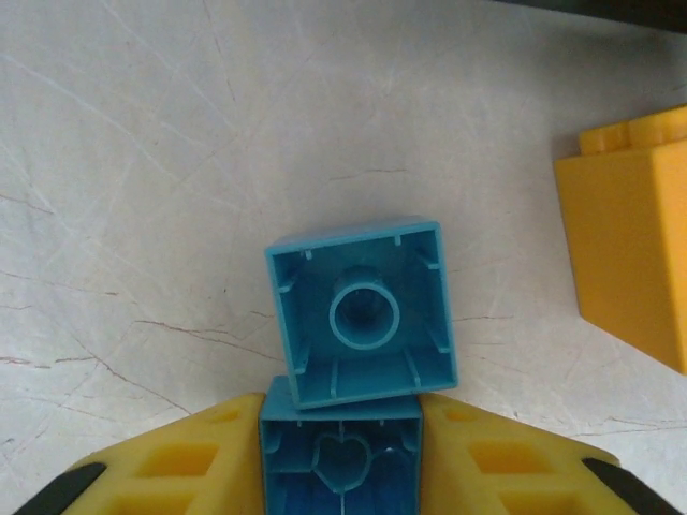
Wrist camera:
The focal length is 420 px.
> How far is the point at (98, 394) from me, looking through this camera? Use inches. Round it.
The point at (98, 394) appears at a camera distance of 4 in.
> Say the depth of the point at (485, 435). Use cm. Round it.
Measured from the camera, the point at (485, 435) is 7 cm away.
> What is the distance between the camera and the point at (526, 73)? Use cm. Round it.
The point at (526, 73) is at a depth of 9 cm.
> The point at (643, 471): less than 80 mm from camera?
no
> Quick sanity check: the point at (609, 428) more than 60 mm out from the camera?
yes
